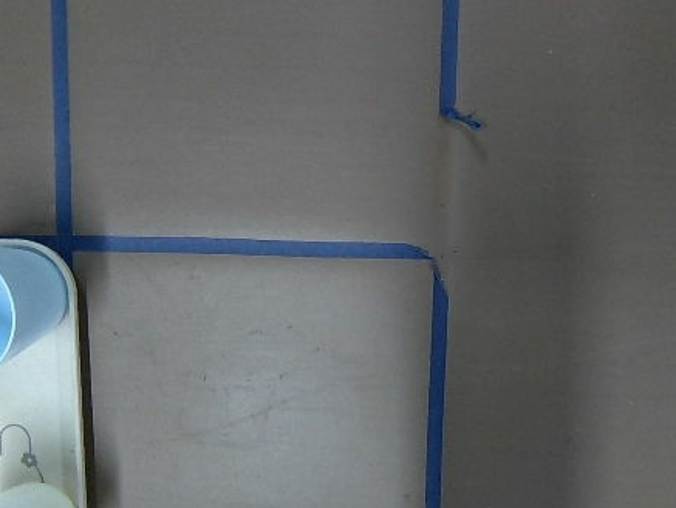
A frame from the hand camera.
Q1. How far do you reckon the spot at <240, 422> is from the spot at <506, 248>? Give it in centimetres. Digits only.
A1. 20.5

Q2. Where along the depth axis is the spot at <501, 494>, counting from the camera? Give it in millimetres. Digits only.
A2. 458

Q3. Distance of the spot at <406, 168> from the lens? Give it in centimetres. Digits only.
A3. 44.7

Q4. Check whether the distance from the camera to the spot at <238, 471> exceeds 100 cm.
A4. no

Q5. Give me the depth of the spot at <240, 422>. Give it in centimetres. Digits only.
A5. 47.1

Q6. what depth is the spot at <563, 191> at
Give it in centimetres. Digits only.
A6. 43.9

